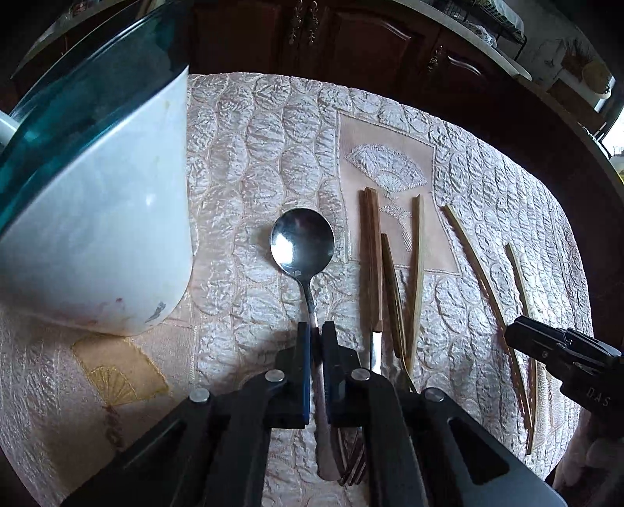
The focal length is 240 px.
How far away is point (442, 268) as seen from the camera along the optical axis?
170mm

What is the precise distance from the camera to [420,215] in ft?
0.600

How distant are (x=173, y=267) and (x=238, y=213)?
66 millimetres

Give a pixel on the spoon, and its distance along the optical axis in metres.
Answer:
[302,243], 0.147 metres

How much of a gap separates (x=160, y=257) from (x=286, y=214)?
87mm

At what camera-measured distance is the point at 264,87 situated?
15.8 centimetres

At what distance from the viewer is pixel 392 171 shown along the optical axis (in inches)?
7.62

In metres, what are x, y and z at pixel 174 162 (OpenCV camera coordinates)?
(-0.045, -0.034, 0.063)

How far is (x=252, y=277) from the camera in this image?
5.34 inches

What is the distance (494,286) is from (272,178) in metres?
0.221

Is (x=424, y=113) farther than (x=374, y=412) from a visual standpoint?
Yes

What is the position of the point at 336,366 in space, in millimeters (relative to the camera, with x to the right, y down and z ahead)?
(10, 39, 89)

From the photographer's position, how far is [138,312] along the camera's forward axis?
0.084m

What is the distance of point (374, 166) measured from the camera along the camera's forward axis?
0.189 metres

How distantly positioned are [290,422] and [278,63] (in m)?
0.807

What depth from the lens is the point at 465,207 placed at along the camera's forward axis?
0.680ft

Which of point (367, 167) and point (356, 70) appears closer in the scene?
point (367, 167)

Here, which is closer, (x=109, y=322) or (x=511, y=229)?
(x=109, y=322)
